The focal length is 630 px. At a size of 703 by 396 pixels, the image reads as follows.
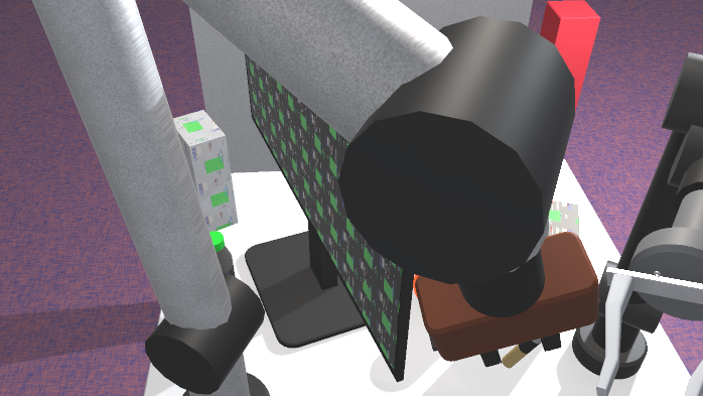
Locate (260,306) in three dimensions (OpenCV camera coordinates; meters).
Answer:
(-0.100, 0.120, 0.693)

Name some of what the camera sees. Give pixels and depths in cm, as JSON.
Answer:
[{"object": "box", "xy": [208, 167], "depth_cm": 99.5}, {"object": "battery", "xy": [519, 353], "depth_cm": 50.4}]

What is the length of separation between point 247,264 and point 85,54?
1.924ft

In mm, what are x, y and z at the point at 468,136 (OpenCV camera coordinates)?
(45, -23, 241)

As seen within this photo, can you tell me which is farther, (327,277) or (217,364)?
(327,277)

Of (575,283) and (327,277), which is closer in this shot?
(575,283)

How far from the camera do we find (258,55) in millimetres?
315

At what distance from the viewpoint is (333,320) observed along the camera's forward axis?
91.3 cm

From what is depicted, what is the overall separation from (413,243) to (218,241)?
62.1 centimetres

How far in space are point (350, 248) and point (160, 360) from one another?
23.9cm

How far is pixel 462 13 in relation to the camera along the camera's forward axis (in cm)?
142.1

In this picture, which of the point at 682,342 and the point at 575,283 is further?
the point at 682,342

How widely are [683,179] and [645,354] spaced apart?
0.381 meters

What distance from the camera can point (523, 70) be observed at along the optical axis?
27.8 cm

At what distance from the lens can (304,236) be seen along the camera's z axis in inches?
41.45

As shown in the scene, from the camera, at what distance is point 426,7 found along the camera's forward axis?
1.405 m

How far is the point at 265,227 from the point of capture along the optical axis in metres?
1.085

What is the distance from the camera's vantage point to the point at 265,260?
100.8 centimetres
